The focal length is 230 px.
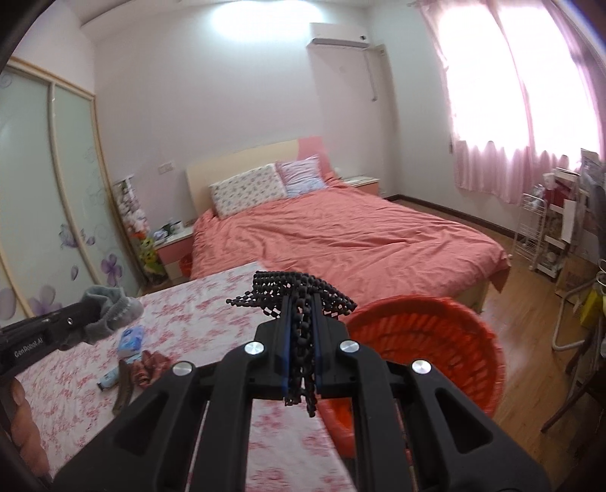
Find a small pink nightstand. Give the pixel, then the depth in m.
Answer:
(170, 246), 1.903 m

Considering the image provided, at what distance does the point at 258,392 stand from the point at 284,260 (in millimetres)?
1081

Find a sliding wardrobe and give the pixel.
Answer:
[57,196]

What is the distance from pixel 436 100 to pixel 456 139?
1.784 feet

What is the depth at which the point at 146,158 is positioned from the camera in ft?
6.125

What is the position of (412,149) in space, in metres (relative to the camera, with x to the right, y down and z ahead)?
(1.432, -1.270, 2.581)

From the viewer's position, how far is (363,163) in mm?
2786

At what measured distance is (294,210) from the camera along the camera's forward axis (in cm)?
187.1

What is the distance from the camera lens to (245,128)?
2.153 meters

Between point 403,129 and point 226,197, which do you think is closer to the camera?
point 226,197

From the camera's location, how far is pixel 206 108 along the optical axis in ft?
6.345

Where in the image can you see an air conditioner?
(337, 35)

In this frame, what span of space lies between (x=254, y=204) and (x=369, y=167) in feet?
5.442

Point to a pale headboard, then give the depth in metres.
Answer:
(242, 162), 2.188 metres

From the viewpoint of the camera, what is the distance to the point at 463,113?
65.40 inches

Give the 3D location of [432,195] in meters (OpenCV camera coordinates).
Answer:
(1.643, -0.651, 2.539)

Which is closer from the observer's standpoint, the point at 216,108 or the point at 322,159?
the point at 216,108

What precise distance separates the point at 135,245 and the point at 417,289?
8.289 feet

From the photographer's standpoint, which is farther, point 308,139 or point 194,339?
point 308,139

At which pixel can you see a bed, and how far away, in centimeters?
(341, 238), 123.4 centimeters

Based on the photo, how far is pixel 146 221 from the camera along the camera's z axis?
1.977m

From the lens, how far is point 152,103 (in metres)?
1.690
